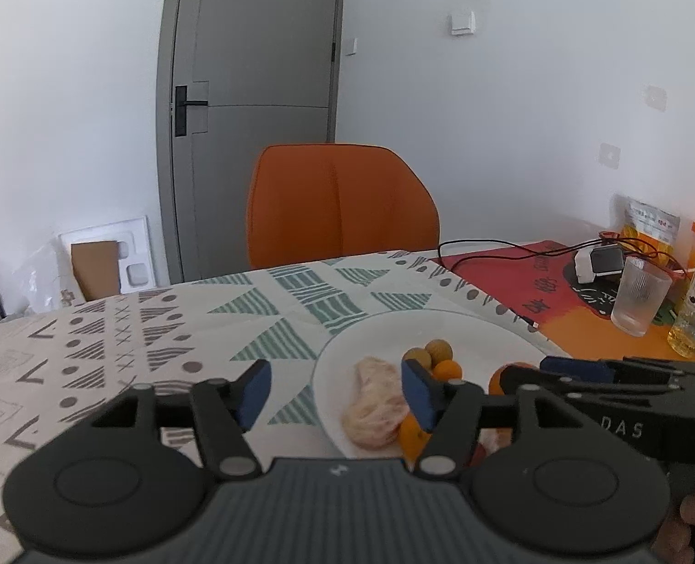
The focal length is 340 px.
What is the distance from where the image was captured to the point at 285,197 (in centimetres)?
65.7

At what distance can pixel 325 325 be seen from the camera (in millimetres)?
345

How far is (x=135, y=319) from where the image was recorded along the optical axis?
324mm

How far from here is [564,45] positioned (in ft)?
1.88

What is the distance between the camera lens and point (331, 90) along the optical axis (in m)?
1.52

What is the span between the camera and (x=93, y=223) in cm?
119.7

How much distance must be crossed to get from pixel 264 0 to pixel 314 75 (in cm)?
47.8

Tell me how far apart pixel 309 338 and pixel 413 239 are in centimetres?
52.6

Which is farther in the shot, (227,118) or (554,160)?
(227,118)

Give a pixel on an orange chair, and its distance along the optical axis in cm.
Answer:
(342, 204), 76.9 cm

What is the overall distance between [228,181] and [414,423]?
1.50m

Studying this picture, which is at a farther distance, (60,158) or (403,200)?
(60,158)

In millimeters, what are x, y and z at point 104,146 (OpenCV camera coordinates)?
(-1035, -586, 1101)

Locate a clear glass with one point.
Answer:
[639,302]

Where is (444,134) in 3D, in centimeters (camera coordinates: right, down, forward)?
(32.5, -49.3, 103.5)

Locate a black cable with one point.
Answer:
(557, 252)

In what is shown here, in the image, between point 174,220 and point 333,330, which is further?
point 174,220

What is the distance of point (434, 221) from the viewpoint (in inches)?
31.28

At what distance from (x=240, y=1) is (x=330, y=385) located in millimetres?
1670

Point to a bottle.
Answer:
[692,318]

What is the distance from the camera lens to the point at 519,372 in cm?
17.3

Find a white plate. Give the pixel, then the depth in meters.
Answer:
[470, 333], 0.301 meters
